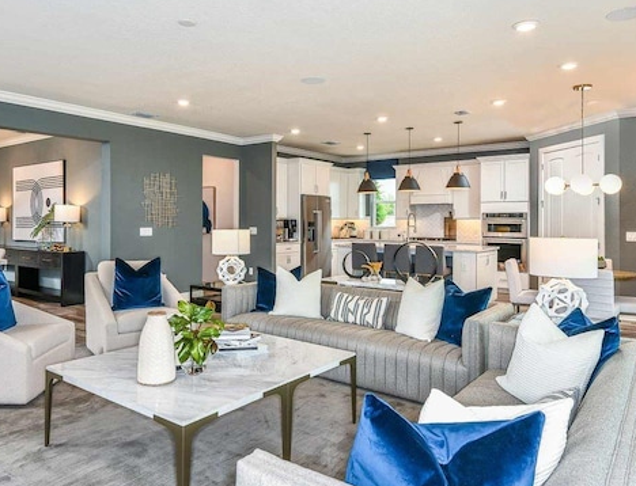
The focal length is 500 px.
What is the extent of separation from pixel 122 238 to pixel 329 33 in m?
4.41

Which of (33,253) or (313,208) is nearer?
(33,253)

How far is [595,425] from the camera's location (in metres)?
1.37

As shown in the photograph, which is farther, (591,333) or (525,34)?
(525,34)

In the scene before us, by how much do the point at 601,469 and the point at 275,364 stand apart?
195 cm

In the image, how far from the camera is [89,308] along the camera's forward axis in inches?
190

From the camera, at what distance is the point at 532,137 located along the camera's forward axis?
7.58 meters

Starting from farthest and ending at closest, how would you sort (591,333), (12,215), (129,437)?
(12,215)
(129,437)
(591,333)

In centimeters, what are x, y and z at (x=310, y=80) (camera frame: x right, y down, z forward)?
(-7, -157, 480)

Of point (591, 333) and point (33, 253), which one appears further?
point (33, 253)

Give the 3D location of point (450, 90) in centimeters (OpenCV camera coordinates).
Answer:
(137, -158, 504)

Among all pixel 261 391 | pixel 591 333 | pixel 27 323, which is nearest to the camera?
pixel 591 333

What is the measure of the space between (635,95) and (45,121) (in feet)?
21.5

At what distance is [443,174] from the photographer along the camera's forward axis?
912cm

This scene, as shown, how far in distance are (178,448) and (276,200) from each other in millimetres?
6312

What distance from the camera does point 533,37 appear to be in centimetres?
354

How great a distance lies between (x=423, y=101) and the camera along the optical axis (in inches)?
218

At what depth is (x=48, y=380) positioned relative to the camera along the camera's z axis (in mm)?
2795

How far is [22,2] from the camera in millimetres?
3186

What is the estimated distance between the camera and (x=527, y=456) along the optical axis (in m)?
1.09

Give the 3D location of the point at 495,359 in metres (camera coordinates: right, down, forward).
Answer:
(1.05, 0.69, 2.95)

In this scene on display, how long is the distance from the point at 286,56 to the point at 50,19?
1664 millimetres

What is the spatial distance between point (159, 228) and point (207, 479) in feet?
17.0
